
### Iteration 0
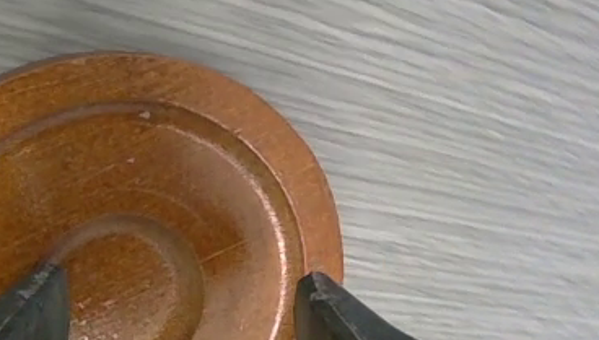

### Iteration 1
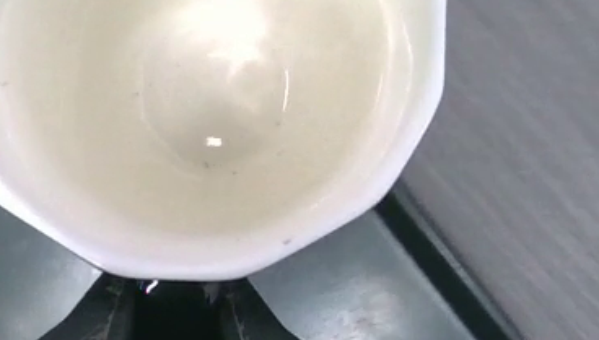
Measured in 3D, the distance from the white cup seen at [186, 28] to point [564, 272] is 0.26m.
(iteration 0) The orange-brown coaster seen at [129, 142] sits 0.14m from the camera.
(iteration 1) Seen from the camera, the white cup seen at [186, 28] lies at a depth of 0.14m.
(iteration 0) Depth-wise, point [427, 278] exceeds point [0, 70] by 0.07m.
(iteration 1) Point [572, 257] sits 0.34m from the camera.
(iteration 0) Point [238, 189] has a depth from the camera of 0.15m.
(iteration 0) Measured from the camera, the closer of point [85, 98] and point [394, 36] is point [85, 98].
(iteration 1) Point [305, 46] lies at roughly 0.14m from the camera.
